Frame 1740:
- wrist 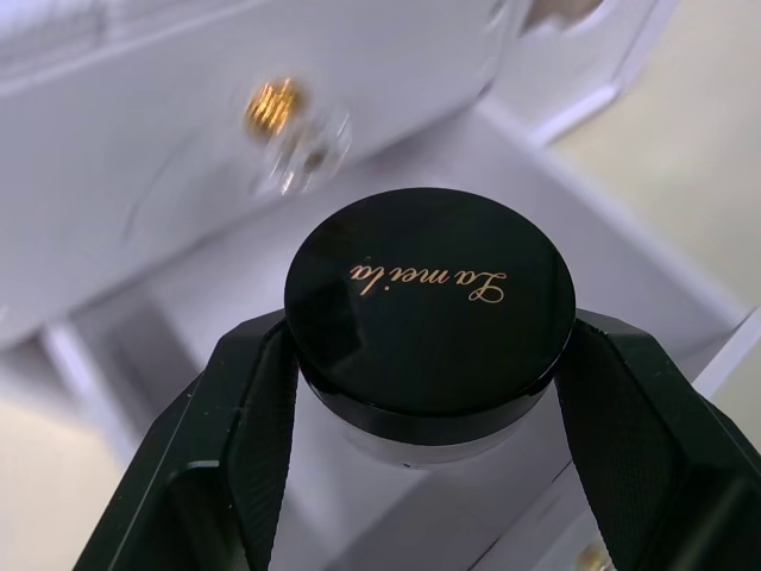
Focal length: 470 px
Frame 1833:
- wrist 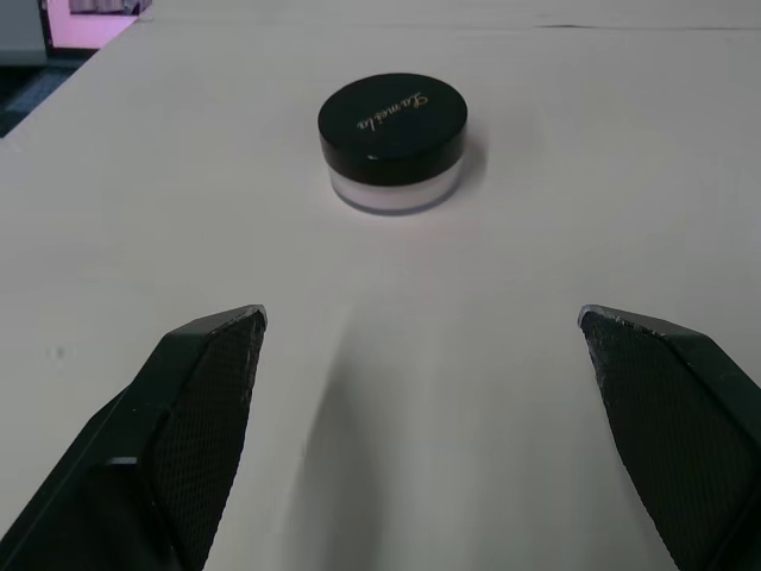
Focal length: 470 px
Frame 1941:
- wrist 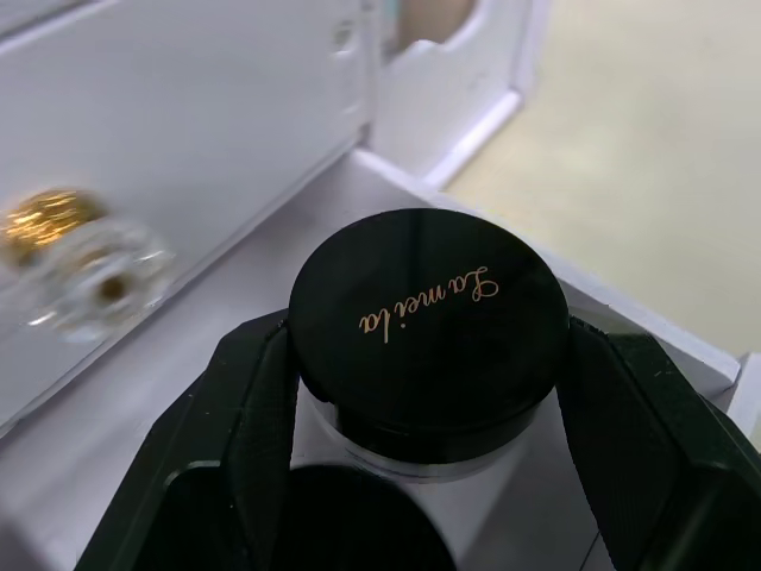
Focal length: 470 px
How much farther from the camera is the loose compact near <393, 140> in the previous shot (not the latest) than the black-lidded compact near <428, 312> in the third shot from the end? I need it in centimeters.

7.9cm

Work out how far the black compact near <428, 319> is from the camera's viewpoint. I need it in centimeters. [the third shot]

8.0cm

